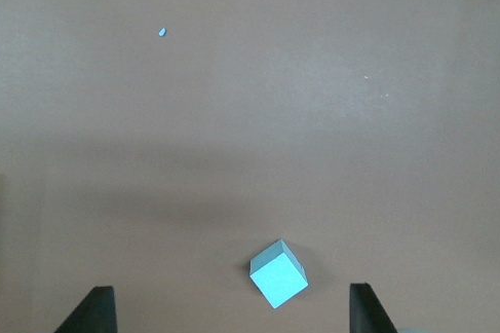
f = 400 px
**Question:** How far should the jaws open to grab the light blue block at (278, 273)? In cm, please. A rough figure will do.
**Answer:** The light blue block at (278, 273): about 7 cm.

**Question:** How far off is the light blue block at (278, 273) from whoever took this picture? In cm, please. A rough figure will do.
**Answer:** It's about 54 cm away.

